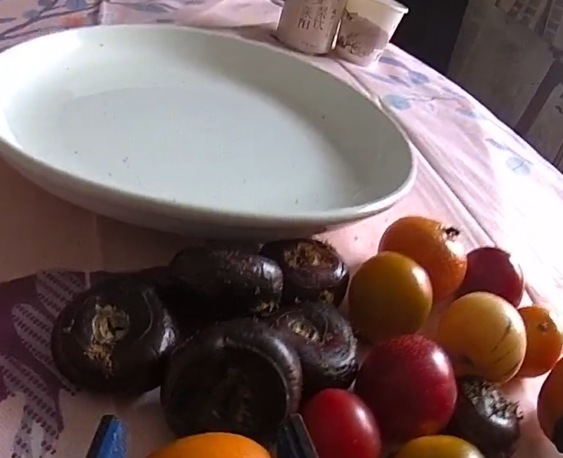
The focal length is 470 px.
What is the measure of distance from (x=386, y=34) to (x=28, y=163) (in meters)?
0.450

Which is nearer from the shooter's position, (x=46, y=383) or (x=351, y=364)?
(x=46, y=383)

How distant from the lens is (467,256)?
0.237 m

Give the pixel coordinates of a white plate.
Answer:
(367, 192)

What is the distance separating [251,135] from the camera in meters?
0.294

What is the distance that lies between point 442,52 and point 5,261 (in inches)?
64.83

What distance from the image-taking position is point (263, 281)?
165 mm

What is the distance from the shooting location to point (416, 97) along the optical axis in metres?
0.482

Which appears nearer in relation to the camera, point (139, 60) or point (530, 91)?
point (139, 60)

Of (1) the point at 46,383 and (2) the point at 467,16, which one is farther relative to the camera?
(2) the point at 467,16

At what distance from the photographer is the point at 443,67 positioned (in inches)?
61.36

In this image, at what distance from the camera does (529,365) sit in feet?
0.647

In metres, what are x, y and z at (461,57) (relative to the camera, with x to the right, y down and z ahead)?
(0.668, -0.639, 1.567)

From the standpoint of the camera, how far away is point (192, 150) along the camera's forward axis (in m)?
0.260

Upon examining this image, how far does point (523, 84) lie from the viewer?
139.3cm

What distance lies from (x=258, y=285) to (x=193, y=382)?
45 millimetres

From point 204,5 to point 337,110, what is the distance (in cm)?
32.6

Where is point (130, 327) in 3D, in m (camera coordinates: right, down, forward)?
(-0.048, 0.031, 0.143)
